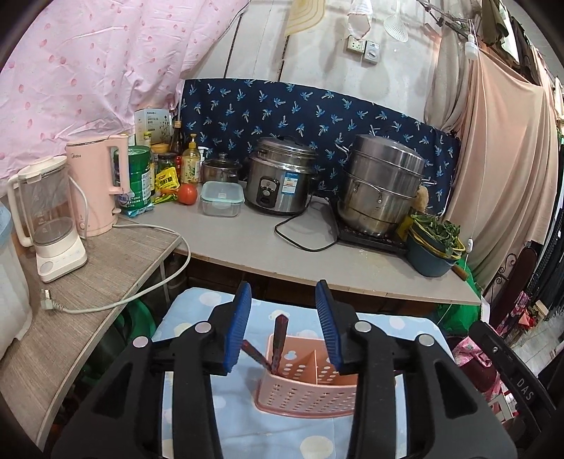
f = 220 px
In this image, which is closer: the pink perforated plastic utensil holder at [310, 388] or the navy palm-print cloth at [317, 117]? The pink perforated plastic utensil holder.
For this image, determine the depth of the red tomato at [187, 193]. Use centimetres. 70.7 cm.
How far back from the lens is pixel [376, 84]? Use centimetres. 85.3 cm.
What's the as-the-crow-flies distance from pixel [330, 195] to the pink perforated plastic utensil holder at [310, 388]? Use centimetres. 96.9 cm.
How far away does pixel [243, 318] sit from the point where this was shot? Use centimetres. 9.5 cm.
